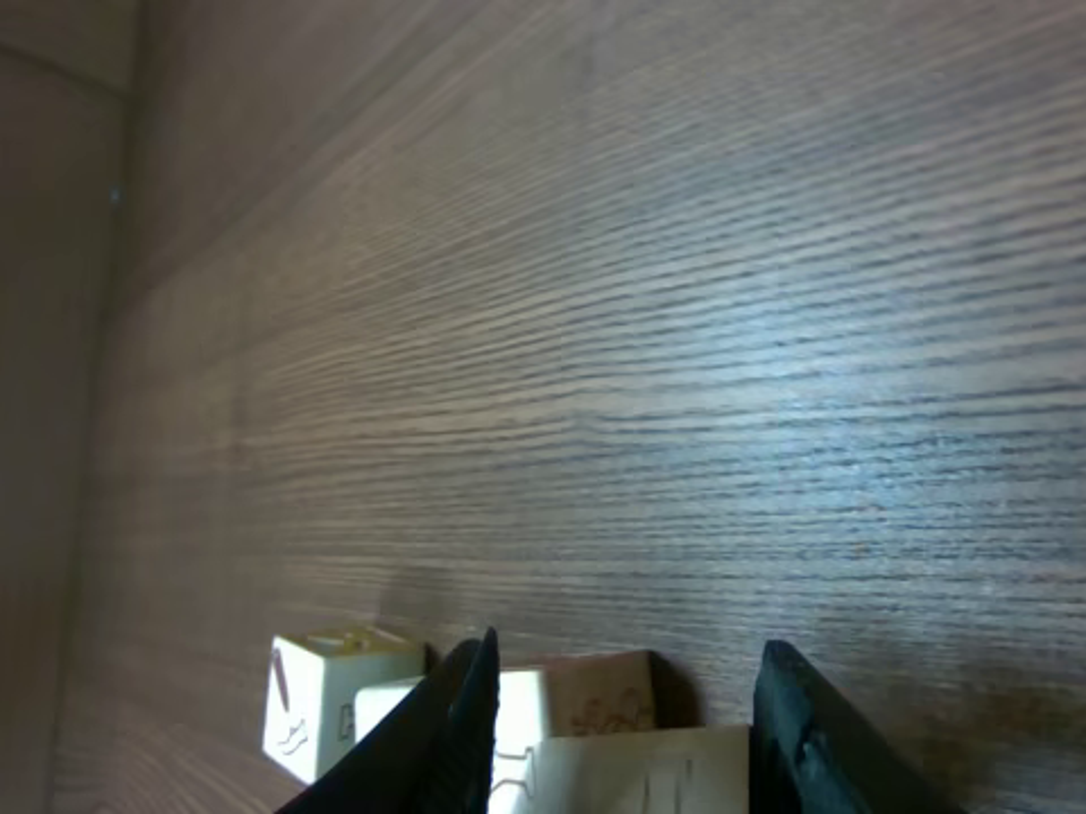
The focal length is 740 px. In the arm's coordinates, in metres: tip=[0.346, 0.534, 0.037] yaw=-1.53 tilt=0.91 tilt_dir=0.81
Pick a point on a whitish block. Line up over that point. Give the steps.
Whitish block: pixel (329, 663)
Spot straight below the gripper: (793, 639)
Offset right in the image ≈ -0.111 m
Offset up in the image ≈ -0.014 m
Image right, in the arm's axes = (cos(yaw), sin(yaw)) = (cos(-1.53), sin(-1.53)) = (0.041, -0.999)
Image up, in the arm's axes = (-sin(yaw), cos(yaw)) = (0.999, 0.041)
Move = offset right · image right + offset up · image up = -0.111 · (0.041, -0.999) + (-0.014) · (0.999, 0.041) = (-0.019, 0.110) m
Goal = tip + move = (0.346, 0.534) + (-0.019, 0.110) = (0.327, 0.644) m
Length of the move = √((-0.019)² + 0.110²) = 0.112 m
Lined up before moving (within 0.02 m)? 0.112 ≥ 0.02, so no
